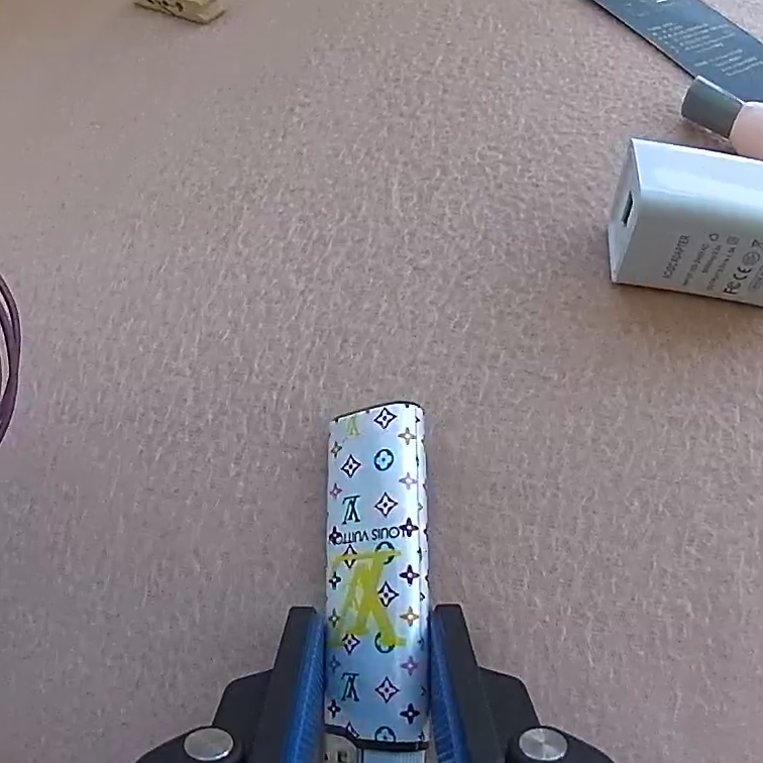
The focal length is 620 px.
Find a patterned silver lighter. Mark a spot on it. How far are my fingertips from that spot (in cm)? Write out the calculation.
Where the fingertips would meet: at (374, 637), depth ≈ 12.9 cm
Patterned silver lighter: at (374, 561), depth ≈ 11.8 cm
Ahead = object depth − fingertip depth = 11.8 − 12.9 = -1.1 cm
Right of the fingertips ≈ 0.0 cm
Down from the fingertips ≈ -1.8 cm
Straight-line distance = √(ahead² + right² + down²) = √((-1.1)² + 0.0² + (-1.8)²) = 2.1 cm
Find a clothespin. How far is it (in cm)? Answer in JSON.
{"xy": [175, 1], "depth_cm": 19.6}
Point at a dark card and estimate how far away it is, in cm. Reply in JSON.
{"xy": [711, 33], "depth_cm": 16.5}
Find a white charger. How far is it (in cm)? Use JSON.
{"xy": [711, 225], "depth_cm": 11.2}
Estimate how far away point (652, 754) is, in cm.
11.2
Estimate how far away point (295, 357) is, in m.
0.15
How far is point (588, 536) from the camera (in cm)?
12.7
